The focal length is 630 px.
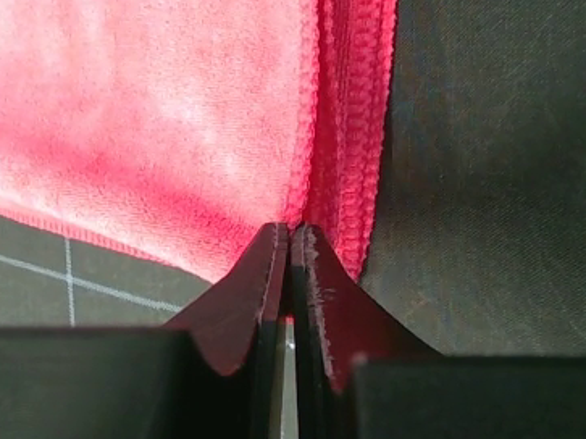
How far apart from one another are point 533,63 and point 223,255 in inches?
3.73

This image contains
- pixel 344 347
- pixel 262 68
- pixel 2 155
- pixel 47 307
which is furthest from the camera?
pixel 47 307

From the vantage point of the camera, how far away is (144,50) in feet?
0.654

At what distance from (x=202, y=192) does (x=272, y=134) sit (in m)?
0.031

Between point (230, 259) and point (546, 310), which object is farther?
point (230, 259)

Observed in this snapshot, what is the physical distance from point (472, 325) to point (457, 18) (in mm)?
78

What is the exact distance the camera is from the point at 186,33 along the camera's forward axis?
0.188 meters

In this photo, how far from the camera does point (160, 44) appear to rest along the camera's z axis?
195 mm

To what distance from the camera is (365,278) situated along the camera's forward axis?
0.182m

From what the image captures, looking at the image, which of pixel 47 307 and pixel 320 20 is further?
pixel 47 307

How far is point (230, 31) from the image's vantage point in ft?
0.584

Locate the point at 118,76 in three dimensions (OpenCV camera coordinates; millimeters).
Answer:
(-58, -48, 208)

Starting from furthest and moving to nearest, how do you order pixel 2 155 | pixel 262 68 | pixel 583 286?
pixel 2 155, pixel 262 68, pixel 583 286

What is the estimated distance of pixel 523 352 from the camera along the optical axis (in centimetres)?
15.9

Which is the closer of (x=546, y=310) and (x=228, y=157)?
(x=546, y=310)

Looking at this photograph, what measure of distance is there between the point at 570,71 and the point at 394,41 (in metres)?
0.045

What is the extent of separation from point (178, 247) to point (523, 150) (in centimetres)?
10.0

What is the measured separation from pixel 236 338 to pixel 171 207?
0.113 metres

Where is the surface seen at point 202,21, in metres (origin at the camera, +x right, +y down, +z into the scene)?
(-0.027, -0.058, 0.183)

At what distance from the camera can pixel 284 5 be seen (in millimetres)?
164

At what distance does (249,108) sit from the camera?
177 mm

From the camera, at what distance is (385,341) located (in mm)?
84

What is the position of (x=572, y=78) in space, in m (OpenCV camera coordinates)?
(0.063, -0.032, 0.140)
